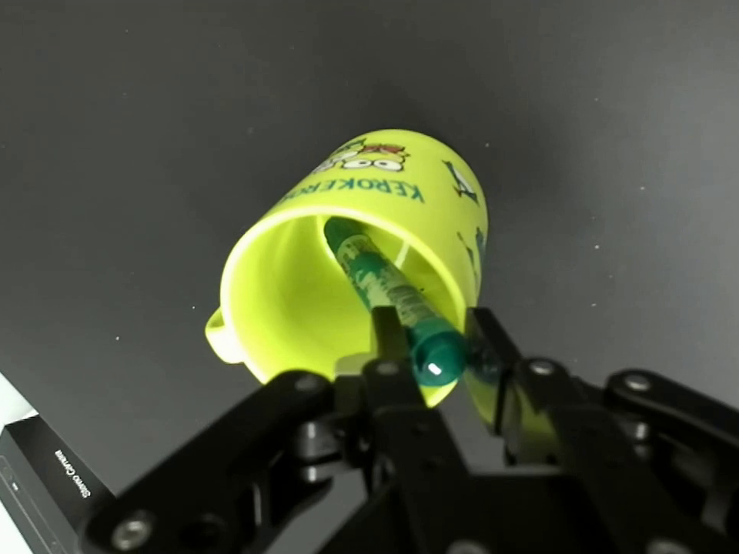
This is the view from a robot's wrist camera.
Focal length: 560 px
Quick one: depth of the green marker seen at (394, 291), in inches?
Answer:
7.3 inches.
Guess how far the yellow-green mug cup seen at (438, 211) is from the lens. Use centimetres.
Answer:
It's 19.3 centimetres away.
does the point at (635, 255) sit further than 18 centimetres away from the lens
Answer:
Yes
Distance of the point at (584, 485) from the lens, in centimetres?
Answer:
The depth is 8.7 centimetres.
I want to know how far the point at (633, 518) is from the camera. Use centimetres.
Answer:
Roughly 7.7 centimetres from the viewpoint.
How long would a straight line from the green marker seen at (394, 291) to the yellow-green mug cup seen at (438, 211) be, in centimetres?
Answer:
Somewhere around 3.2 centimetres.
